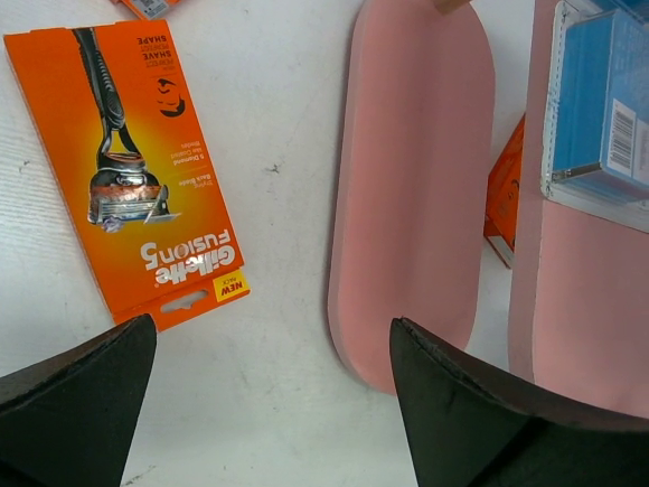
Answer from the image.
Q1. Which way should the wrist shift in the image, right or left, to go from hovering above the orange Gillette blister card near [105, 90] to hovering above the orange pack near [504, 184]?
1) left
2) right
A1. 2

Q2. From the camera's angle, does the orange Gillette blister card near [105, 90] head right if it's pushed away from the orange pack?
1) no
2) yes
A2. 1

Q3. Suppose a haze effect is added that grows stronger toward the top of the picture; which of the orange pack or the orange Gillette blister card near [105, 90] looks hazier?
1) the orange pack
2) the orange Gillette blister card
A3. 2

